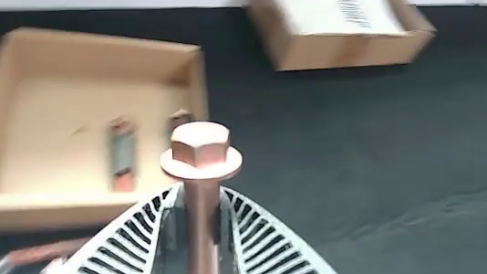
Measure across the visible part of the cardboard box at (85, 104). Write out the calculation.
Actual size ≈ 14.4 cm
Opposite edges: (73, 226), (92, 35)
Size in pixels = √((92 − 73)² + (226 − 35)²) = 192 px
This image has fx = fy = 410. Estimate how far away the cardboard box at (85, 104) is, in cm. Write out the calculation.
Depth = focal length × actual size / size in pixels = 410 × 14.4 / 192 = 30.8 cm
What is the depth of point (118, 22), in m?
0.414
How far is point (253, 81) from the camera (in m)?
0.409
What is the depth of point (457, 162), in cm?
41.0
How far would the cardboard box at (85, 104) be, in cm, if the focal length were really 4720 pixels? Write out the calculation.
Depth = focal length × actual size / size in pixels = 4720 × 14.4 / 192 = 354.0 cm
